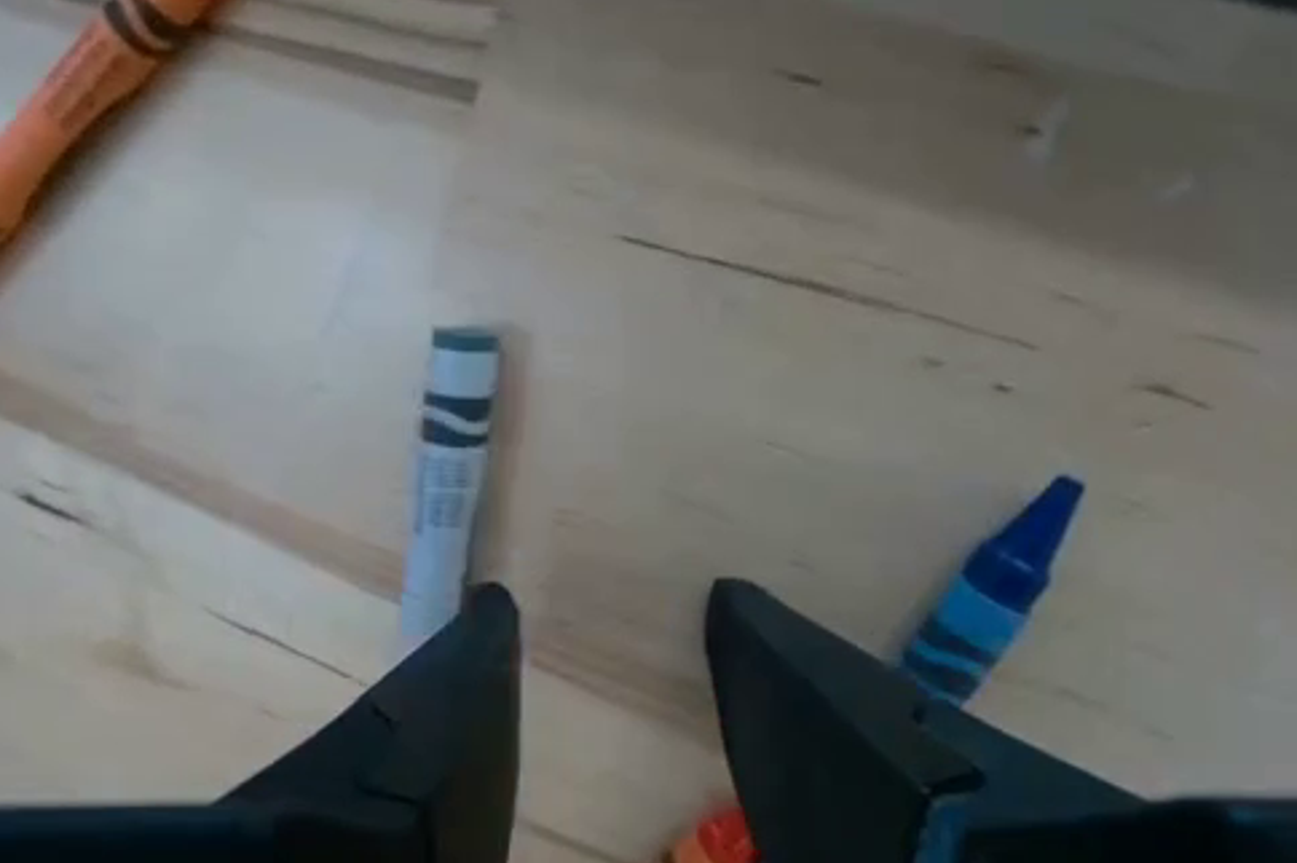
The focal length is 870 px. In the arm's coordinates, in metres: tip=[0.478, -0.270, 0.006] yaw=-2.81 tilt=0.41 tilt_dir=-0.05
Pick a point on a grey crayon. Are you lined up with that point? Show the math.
Grey crayon: pixel (451, 473)
Spot straight below the gripper: (637, 613)
Offset right in the image ≈ -0.024 m
Offset up in the image ≈ 0.018 m
Image right, in the arm's axes = (cos(yaw), sin(yaw)) = (cos(-2.81), sin(-2.81)) = (-0.946, -0.326)
Image up, in the arm's axes = (-sin(yaw), cos(yaw)) = (0.326, -0.946)
Move = offset right × image right + offset up × image up = -0.024 × (-0.946, -0.326) + 0.018 × (0.326, -0.946) = (0.029, -0.009) m
New position = tip + move = (0.478, -0.270) + (0.029, -0.009) = (0.507, -0.279) m
Length of the move = √(0.029² + (-0.009)²) = 0.030 m
Lined up (within 0.02 m)? 0.030 ≥ 0.02, so no
